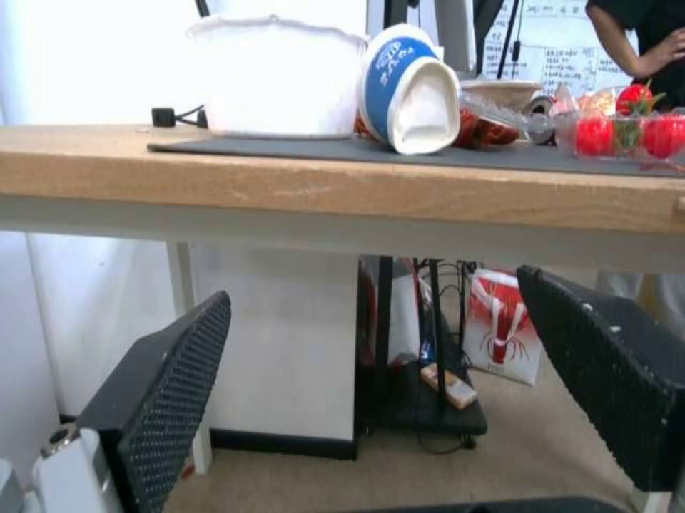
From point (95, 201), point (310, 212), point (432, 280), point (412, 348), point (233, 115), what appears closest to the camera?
point (310, 212)

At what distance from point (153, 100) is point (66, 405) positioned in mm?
755

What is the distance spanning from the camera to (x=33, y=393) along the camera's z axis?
94.0 centimetres

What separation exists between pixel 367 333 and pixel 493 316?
507 mm

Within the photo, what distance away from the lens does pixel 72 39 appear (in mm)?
801

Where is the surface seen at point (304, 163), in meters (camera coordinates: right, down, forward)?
(-0.024, -0.045, 0.210)

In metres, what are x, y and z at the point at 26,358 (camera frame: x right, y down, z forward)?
(-0.840, 0.187, 0.913)

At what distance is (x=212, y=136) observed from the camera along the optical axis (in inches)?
14.73

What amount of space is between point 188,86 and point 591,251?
2.789 feet

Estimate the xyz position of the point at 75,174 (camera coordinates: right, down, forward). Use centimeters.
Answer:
(-16.5, -4.1, 21.2)

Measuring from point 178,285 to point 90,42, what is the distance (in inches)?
18.57

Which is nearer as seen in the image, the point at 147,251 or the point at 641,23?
the point at 147,251

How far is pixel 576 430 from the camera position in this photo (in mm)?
1162

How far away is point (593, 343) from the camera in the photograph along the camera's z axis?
82mm

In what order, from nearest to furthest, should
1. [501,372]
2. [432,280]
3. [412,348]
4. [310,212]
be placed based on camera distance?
1. [310,212]
2. [432,280]
3. [412,348]
4. [501,372]

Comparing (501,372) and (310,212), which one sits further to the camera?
(501,372)

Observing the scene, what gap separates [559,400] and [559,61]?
186.6 cm

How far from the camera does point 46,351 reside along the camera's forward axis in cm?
97.2

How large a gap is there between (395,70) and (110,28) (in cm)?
82.9

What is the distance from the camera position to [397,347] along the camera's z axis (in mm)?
1162

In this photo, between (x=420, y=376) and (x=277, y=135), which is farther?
(x=420, y=376)

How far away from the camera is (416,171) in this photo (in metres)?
0.201

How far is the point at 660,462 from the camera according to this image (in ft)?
0.220
